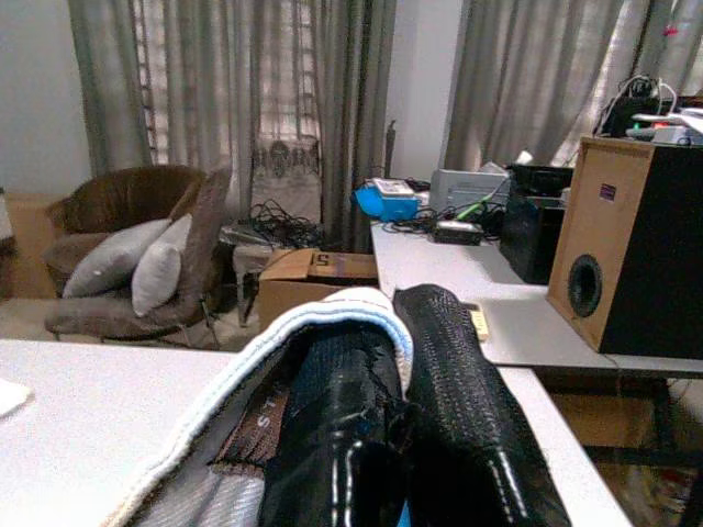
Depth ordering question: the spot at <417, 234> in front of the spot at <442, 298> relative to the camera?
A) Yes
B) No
B
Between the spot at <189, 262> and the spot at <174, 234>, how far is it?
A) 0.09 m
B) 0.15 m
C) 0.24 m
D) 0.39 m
B
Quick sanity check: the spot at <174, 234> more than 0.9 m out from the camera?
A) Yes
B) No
A
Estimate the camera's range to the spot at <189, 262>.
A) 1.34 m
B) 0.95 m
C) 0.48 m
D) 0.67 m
A
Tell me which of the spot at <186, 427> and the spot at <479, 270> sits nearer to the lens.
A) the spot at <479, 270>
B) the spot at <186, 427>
B
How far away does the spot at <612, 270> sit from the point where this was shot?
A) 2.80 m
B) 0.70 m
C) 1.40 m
B
